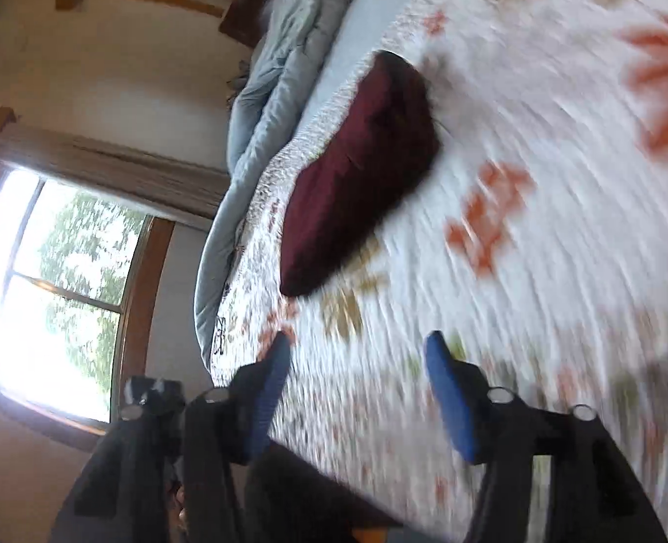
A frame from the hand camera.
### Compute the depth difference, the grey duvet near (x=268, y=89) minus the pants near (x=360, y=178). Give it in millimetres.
695 millimetres

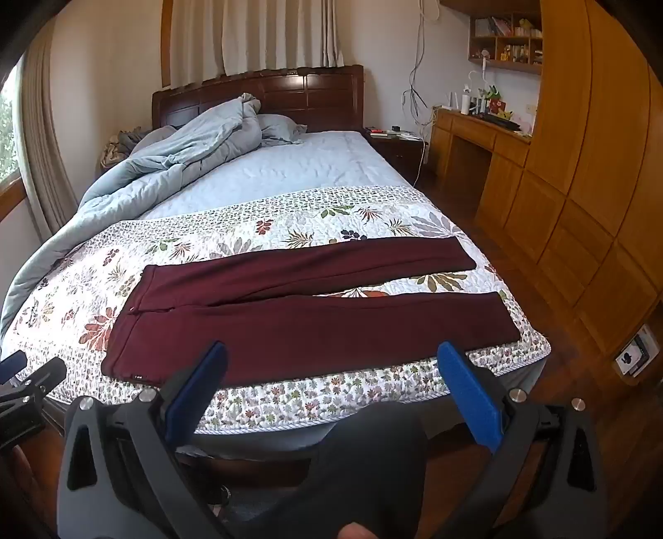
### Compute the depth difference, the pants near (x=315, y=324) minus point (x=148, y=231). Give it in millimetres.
-283 millimetres

